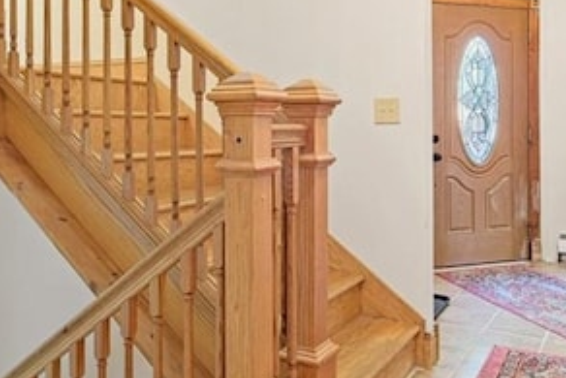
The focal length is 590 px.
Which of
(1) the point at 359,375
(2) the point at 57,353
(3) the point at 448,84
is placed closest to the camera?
(2) the point at 57,353

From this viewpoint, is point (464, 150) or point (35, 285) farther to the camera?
point (464, 150)

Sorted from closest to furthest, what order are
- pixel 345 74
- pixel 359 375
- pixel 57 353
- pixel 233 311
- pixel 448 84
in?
pixel 233 311 < pixel 57 353 < pixel 359 375 < pixel 345 74 < pixel 448 84

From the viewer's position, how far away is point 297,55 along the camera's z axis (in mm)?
2904

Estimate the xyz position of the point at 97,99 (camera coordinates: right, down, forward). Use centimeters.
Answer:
(-86, -43, 282)

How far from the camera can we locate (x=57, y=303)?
7.73 feet

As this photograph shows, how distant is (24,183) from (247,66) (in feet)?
3.94

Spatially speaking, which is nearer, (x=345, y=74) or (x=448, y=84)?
(x=345, y=74)

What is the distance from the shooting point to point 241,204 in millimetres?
1506

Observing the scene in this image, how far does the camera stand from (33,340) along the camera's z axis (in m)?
2.43

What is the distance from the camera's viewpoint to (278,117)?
1.67m

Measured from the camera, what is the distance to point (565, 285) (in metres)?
4.05

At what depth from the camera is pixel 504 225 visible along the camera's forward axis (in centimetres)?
471

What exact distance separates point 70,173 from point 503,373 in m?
2.01

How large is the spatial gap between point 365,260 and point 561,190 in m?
2.60

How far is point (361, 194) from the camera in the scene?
2.88m

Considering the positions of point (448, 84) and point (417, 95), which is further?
point (448, 84)

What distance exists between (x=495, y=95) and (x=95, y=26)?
119 inches

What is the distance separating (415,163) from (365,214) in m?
0.35

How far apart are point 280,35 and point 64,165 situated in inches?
47.5

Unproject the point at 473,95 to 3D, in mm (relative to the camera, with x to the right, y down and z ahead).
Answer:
(1498, -731, 4537)

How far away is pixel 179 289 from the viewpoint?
208 cm

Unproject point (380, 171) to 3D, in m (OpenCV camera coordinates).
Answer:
(0.47, -0.09, 2.82)
